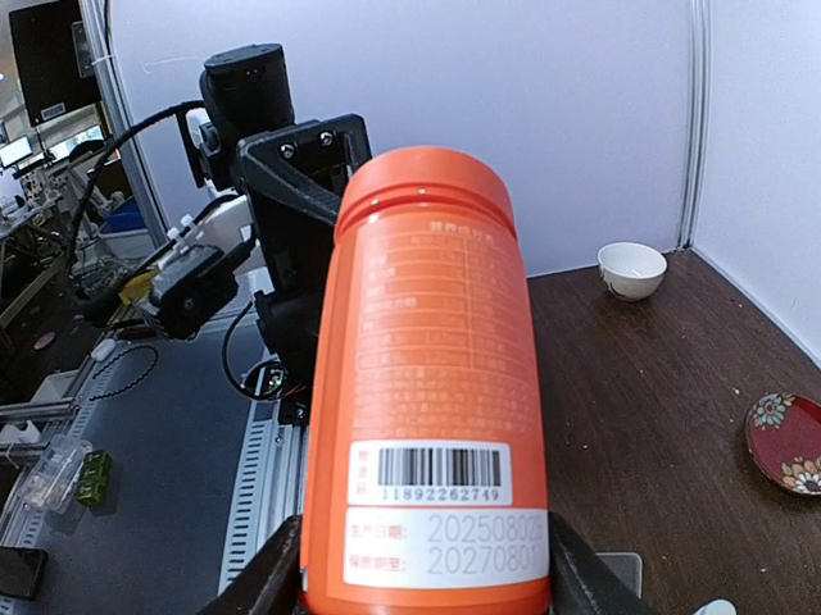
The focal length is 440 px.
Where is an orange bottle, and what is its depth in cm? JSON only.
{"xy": [426, 492], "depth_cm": 6.4}
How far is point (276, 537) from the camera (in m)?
0.078
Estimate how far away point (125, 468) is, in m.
0.498
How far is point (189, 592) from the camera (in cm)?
35.0
